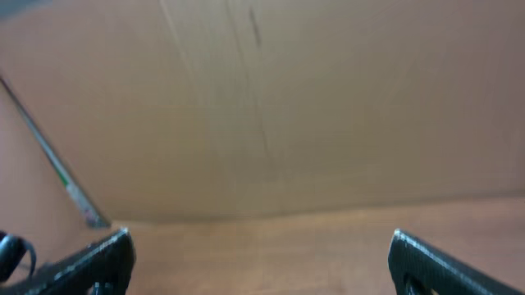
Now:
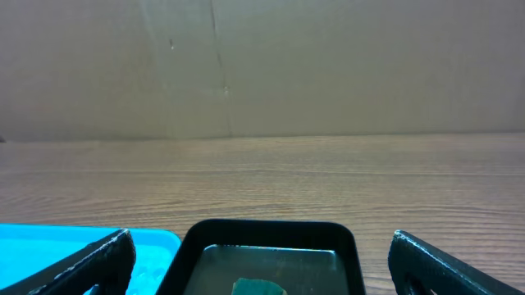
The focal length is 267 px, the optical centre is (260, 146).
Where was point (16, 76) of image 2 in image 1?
[121, 185]
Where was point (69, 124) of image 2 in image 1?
[158, 213]
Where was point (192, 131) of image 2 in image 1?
[252, 212]
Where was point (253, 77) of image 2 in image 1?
[296, 173]
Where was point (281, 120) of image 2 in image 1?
[322, 199]
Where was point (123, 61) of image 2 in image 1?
[197, 170]
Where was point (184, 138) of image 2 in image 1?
[247, 217]
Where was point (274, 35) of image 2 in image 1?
[309, 145]
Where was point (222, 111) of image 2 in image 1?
[275, 197]
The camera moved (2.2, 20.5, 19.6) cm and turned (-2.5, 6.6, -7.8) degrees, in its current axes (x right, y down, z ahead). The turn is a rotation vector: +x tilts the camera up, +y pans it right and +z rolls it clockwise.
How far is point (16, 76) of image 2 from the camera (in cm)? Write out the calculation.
In image 1: (121, 185)
Lens distortion: small
With the camera's turn undone = (121, 185) rotated by (2.5, -6.6, 7.8) degrees = (76, 153)
Parallax in y = 153 − 76 = 77 px
Pixels from centre = 153 − 146 = 7 px
Depth = (focal length × move down − pixels from centre × move ahead) ÷ parallax = (267 × 20.5 − 7 × 19.6) ÷ 77 = (5473.5 − 137.2) ÷ 77 = 5336.3 ÷ 77 = 69.3 cm
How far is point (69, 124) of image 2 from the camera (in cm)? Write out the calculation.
In image 1: (158, 213)
Lens distortion: small
With the camera's turn undone = (158, 213) rotated by (2.5, -6.6, 7.8) degrees = (114, 187)
Parallax in y = 187 − 124 = 63 px
Pixels from centre = 187 − 146 = 41 px
Depth = (focal length × move down − pixels from centre × move ahead) ÷ parallax = (267 × 20.5 − 41 × 19.6) ÷ 63 = (5473.5 − 803.6) ÷ 63 = 4669.9 ÷ 63 = 74.1 cm
